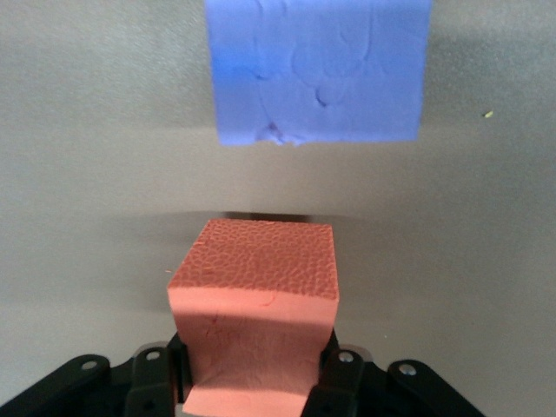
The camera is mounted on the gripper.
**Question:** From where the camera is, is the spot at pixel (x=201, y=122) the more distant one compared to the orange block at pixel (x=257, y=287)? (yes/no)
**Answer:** yes

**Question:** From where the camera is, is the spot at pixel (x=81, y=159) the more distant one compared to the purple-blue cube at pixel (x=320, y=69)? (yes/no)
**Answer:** yes

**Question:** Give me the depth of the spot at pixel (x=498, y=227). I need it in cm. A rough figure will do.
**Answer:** 17

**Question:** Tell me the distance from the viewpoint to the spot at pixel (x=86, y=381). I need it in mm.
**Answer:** 99

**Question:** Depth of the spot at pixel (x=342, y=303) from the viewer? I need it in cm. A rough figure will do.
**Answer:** 20

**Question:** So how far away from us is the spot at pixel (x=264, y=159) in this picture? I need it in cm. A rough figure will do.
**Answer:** 16

